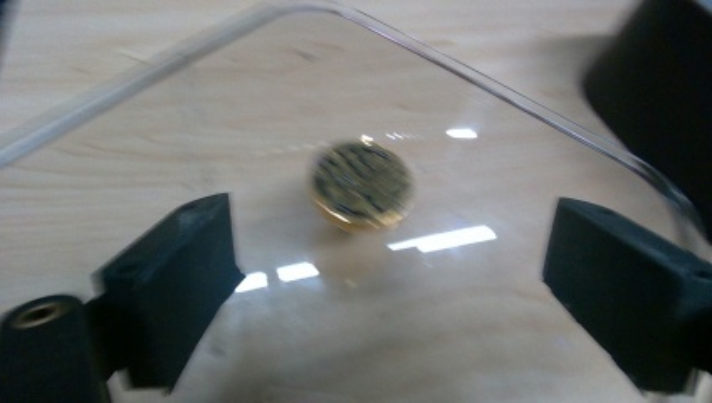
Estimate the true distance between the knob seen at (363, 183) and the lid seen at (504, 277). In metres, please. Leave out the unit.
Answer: 0.071
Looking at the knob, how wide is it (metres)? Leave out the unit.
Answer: 0.032
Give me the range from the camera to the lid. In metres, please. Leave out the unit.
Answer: 0.141
